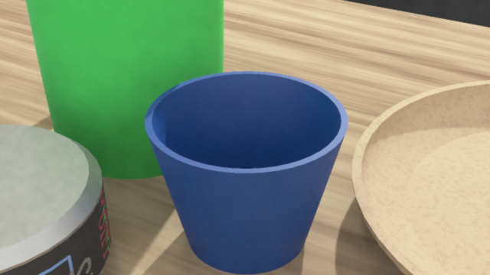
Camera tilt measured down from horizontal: 32 deg
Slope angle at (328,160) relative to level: 77 deg
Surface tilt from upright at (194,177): 13 deg
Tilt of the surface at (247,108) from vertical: 13 deg
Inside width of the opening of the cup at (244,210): 0.06 metres
